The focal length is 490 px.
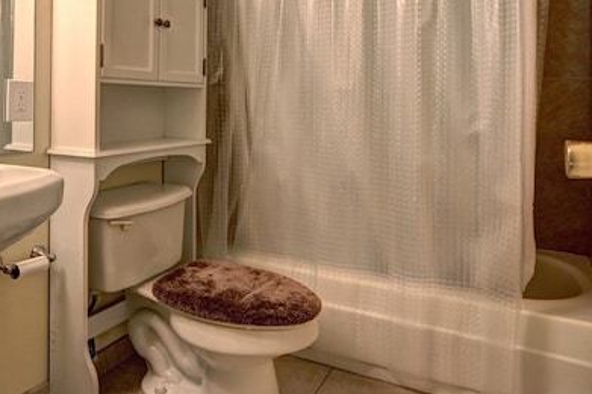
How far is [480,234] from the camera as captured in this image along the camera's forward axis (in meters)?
1.71

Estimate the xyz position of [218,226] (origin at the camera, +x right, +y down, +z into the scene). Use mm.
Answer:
(-336, 123, 2120)

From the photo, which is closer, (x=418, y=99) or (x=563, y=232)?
(x=418, y=99)

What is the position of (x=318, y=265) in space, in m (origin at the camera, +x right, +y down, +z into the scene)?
(0.08, 0.26, 1.98)

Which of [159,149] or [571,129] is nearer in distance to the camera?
[159,149]

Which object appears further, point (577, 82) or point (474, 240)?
point (577, 82)

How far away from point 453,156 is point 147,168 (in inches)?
47.6

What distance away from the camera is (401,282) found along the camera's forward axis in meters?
1.84

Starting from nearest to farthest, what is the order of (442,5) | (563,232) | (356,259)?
(442,5), (356,259), (563,232)

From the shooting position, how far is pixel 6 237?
98cm

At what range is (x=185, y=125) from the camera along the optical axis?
2006 millimetres

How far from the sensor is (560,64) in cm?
226

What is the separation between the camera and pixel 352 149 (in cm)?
183

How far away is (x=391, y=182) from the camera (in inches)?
71.2

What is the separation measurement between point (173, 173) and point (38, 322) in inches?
30.2

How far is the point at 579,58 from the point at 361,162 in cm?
118

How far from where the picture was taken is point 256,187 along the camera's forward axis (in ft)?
6.61

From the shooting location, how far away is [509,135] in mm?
1608

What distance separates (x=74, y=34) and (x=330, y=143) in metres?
0.97

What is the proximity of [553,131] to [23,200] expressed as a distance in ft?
7.17

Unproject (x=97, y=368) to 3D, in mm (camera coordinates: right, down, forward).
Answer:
(-771, 660, 1921)

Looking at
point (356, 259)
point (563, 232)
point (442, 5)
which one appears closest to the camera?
point (442, 5)

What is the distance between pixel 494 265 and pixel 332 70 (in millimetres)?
860
